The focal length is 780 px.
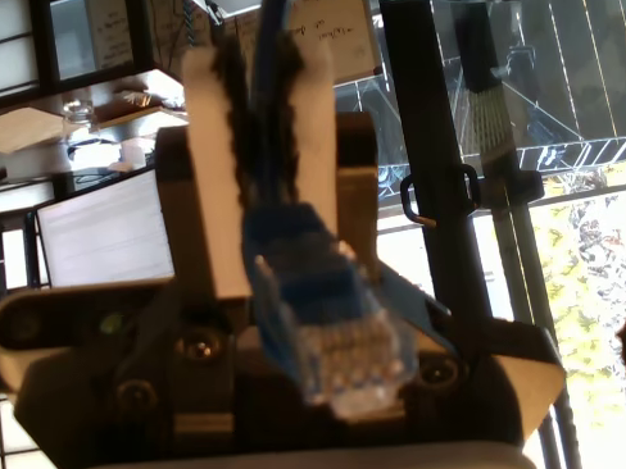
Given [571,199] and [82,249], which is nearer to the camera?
[82,249]

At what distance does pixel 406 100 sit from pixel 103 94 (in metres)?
1.272

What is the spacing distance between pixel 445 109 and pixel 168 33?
3.471 ft

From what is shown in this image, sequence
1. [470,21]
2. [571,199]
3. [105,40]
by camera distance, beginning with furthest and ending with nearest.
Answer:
[571,199] → [470,21] → [105,40]

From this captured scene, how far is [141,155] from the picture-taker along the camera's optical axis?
2.092m

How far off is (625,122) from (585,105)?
0.155 metres

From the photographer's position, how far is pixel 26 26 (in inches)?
95.03

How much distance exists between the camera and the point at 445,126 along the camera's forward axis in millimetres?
2649

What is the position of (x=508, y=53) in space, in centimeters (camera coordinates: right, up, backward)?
(71.6, 66.7, -291.1)

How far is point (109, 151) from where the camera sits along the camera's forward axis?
81.88 inches

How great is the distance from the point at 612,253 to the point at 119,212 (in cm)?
204.2

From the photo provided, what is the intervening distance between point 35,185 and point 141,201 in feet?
1.739

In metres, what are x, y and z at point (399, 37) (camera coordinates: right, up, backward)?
(0.296, 0.676, -2.694)

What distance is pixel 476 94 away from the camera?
2839 millimetres

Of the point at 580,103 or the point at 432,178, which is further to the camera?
the point at 580,103

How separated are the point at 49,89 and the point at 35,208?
650 mm

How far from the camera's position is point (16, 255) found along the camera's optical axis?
7.167ft

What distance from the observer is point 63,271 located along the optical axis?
7.047 ft

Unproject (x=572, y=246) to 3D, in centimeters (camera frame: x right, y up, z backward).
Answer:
(103.7, -4.8, -320.7)

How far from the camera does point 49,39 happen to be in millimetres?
2401

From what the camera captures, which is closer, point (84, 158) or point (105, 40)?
point (84, 158)

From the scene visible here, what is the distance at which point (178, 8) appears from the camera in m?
1.978

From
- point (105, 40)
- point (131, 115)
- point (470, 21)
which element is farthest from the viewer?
point (470, 21)
